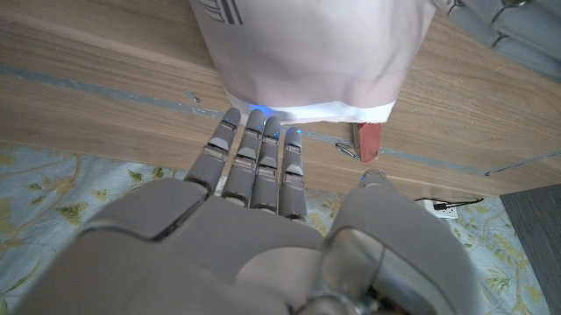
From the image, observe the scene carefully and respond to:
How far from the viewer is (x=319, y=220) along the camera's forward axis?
52.9cm

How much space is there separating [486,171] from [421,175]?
5.01 inches

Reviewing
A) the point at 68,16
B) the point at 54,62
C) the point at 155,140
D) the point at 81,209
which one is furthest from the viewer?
the point at 81,209

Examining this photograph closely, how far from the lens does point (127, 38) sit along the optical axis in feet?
0.627

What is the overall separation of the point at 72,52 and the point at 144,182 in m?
0.326

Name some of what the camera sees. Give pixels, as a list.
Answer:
- cloth (316, 52)

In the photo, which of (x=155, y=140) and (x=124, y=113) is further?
(x=155, y=140)

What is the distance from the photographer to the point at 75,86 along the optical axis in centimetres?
25.1

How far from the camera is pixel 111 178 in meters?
0.459

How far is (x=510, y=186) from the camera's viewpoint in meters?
0.514

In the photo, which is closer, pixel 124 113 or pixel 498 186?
pixel 124 113

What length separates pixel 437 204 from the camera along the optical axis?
0.631m

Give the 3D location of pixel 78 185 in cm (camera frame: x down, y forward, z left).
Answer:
(4.5, 43.8, 46.2)

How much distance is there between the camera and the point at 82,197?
0.435 meters

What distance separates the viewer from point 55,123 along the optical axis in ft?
1.087

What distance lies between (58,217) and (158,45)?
46.8cm

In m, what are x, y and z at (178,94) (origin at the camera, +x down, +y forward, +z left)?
(-0.085, 0.257, 0.139)

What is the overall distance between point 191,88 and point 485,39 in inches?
10.79
